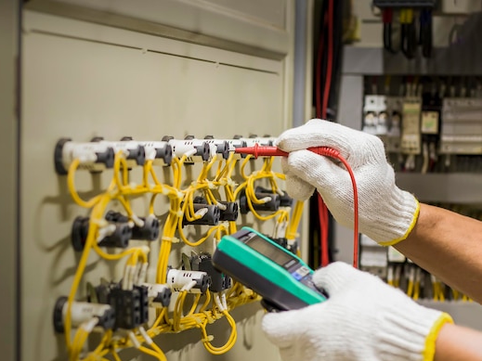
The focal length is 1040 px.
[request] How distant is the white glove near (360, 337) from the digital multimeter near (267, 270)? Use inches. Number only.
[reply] 4.8
